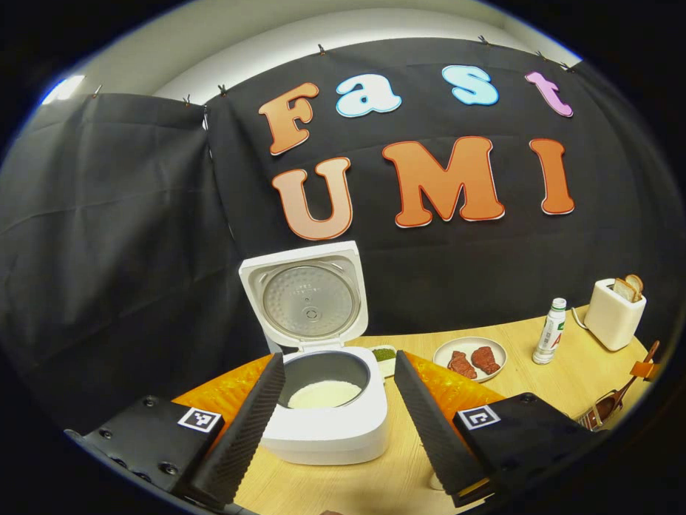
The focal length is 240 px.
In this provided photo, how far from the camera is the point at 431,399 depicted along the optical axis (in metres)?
0.084

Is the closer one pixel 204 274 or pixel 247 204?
pixel 204 274

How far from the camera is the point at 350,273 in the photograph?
0.436 m

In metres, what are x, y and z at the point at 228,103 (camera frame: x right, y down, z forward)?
(-0.601, -0.944, 0.896)

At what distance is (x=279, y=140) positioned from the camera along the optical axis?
33.44 inches

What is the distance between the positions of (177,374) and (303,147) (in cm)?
107.4

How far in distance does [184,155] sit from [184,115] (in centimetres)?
32.4

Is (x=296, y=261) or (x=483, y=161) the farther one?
(x=483, y=161)

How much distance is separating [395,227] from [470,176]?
317 mm

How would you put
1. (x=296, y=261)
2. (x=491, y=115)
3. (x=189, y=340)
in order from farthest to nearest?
(x=189, y=340)
(x=491, y=115)
(x=296, y=261)

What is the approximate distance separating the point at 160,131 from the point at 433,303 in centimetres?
139.8

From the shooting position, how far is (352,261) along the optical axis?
0.422m

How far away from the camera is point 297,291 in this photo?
470 millimetres

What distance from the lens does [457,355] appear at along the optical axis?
1.711 ft

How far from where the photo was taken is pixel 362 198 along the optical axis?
774 millimetres

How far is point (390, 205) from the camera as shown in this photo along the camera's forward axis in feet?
2.444

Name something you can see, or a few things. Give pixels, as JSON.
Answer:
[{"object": "cooker", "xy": [325, 407]}, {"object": "wooden desk", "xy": [572, 384]}]

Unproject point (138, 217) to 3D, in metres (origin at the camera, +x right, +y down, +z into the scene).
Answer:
(-0.692, -0.163, 0.571)
